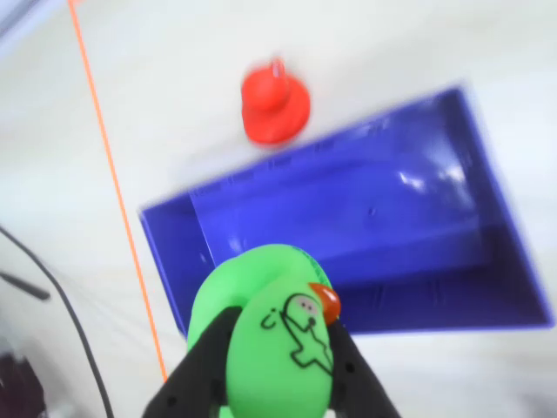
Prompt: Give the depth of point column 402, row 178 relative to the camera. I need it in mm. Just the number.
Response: 203

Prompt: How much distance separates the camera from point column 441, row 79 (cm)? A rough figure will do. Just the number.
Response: 19

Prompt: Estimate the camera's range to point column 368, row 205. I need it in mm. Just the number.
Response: 214

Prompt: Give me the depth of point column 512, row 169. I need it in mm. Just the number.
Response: 177

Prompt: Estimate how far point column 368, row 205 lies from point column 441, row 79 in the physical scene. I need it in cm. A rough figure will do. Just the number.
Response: 9

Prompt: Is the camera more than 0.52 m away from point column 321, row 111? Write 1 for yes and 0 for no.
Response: 0

